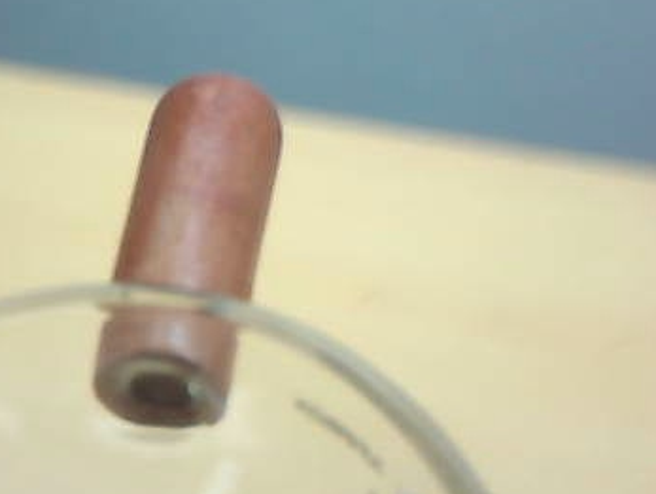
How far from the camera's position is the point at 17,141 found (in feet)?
1.864

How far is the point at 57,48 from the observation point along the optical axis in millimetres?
608

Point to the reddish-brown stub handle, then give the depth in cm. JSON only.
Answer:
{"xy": [193, 224], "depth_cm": 9.8}

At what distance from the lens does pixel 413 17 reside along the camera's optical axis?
0.568 meters

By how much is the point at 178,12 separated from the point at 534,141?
0.265 metres

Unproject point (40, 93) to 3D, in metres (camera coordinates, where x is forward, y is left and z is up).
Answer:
(0.624, 0.216, 0.115)

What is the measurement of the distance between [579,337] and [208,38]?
30.9 cm

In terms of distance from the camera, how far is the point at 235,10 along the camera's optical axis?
1.886ft

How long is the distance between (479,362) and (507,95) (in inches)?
8.70

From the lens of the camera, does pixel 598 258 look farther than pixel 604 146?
No

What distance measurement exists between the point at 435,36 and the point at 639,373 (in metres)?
0.246

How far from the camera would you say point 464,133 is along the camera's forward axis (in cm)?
62.3

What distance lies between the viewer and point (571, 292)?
1.692 feet

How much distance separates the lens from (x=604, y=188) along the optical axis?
24.28 inches

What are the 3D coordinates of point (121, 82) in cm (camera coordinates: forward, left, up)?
(62.0, 15.2, 12.2)

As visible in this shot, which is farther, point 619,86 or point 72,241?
point 619,86

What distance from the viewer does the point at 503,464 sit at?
0.404m

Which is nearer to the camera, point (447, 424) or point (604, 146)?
point (447, 424)
